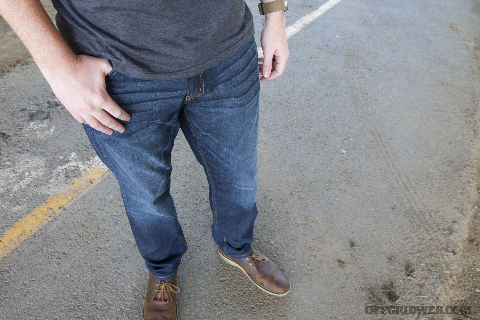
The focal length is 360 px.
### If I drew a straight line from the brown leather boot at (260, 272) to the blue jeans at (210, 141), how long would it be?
0.59 meters.

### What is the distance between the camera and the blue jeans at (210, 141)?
1.01 meters.

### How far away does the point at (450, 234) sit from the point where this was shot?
1.57 meters.

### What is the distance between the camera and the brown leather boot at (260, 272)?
1.33 meters.

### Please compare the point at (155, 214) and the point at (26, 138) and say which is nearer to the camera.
The point at (155, 214).

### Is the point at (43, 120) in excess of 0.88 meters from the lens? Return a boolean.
True

